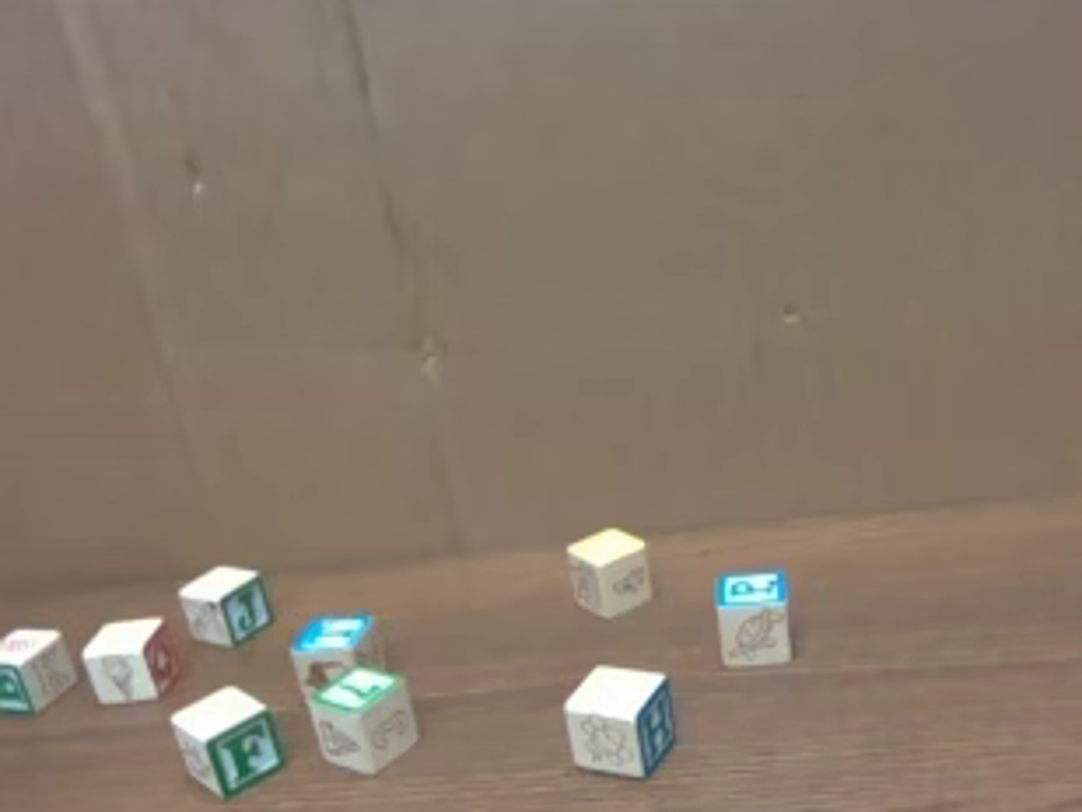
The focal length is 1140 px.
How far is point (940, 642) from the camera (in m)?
0.49
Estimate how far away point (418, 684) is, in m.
0.53
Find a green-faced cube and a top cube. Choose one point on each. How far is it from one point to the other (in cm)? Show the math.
Green-faced cube: at (222, 726), depth ≈ 45.6 cm
Top cube: at (611, 582), depth ≈ 54.7 cm
Offset across the image ≈ 16.6 cm
Depth offset = 54.7 − 45.6 = 9.1 cm
Straight-line distance = √(offset across the image² + depth offset²) = √(16.6² + 9.1²) = 18.9 cm
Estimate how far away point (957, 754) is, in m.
0.42
